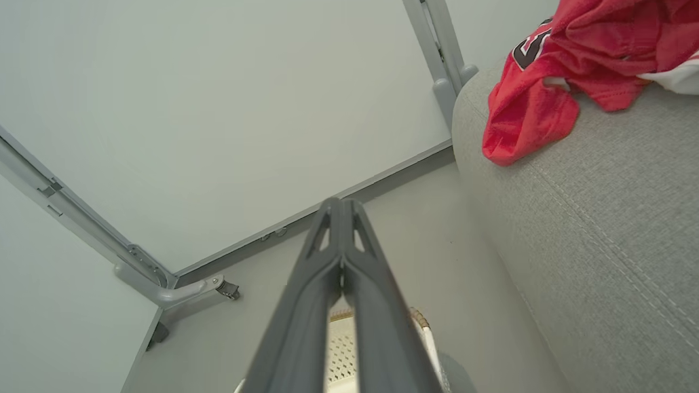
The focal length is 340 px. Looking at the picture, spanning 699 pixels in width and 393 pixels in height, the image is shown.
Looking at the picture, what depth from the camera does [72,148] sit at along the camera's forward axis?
76.6 centimetres

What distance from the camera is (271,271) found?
933mm

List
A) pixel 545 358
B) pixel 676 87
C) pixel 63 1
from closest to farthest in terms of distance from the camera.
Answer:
pixel 676 87
pixel 545 358
pixel 63 1

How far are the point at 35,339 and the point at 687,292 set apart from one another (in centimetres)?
92.8

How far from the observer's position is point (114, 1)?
1.997ft

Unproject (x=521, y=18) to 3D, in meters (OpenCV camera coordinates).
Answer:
(0.366, -0.378, 0.704)

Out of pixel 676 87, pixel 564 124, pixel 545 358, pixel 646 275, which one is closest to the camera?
pixel 646 275

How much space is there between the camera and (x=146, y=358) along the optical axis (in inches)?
36.18

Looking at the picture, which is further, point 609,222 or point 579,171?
point 579,171

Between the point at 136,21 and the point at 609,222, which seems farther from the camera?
the point at 136,21

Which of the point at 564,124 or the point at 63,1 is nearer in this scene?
the point at 564,124

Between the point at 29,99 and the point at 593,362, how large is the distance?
106.6 cm

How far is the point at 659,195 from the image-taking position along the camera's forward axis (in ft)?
0.712

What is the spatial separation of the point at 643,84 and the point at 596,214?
0.116m

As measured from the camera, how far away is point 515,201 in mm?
330

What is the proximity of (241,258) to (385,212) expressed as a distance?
1.613 ft

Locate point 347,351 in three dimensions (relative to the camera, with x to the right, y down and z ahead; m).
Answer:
(-0.004, 0.243, 0.530)

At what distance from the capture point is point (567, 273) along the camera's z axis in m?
0.262

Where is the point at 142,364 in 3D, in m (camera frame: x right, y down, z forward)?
(-0.577, 0.472, 0.906)

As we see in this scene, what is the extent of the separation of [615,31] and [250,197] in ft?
2.645

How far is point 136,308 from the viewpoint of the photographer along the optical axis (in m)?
0.837

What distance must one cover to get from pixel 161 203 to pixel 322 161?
457mm

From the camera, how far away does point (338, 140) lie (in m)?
0.823
